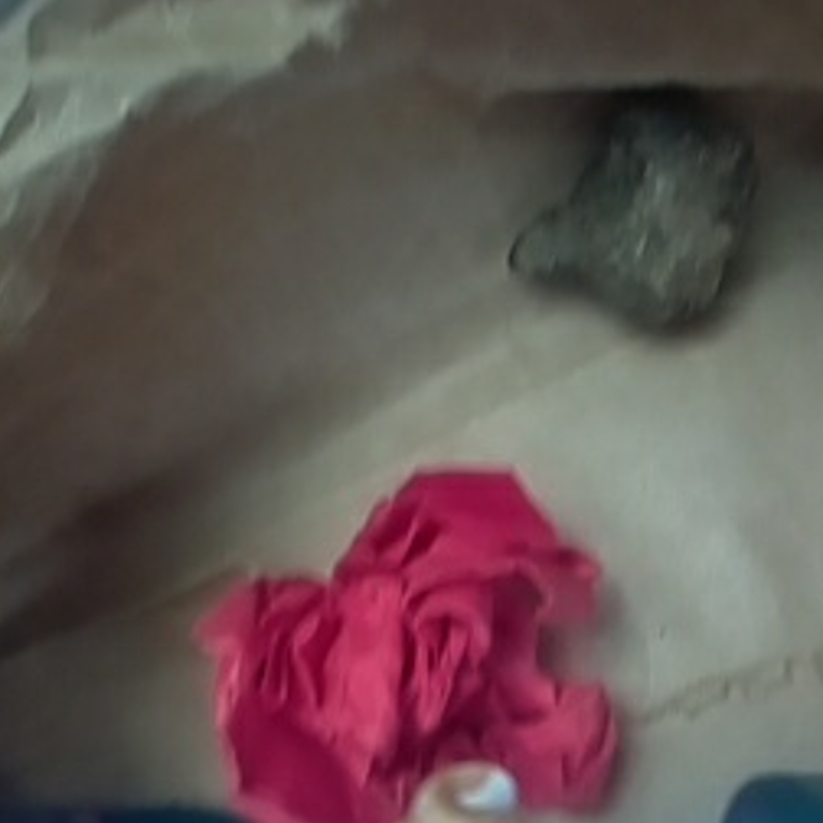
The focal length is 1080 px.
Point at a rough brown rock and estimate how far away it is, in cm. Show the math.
Pixel: (641, 210)
Endpoints: (595, 301), (724, 116)
Span in the image = sqrt((724 - 595)**2 + (301 - 116)**2) = 226 px
Physical span ~ 3.6 cm
Distance = focal length * physical span / span in the image = 1080 * 3.6 / 226 = 17.2 cm
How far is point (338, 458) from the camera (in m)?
0.20
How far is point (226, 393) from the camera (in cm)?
20.0
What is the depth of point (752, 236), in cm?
19.7
